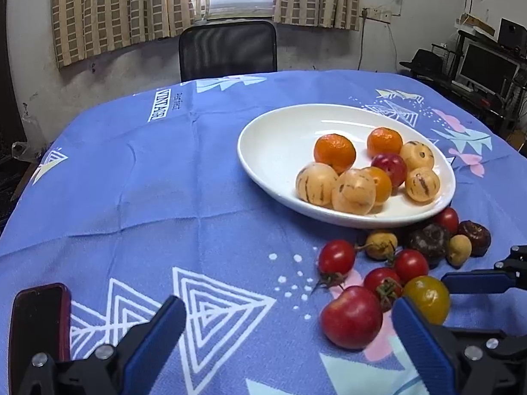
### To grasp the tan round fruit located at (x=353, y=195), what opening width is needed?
About 34 millimetres

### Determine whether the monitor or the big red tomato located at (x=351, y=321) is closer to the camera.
The big red tomato

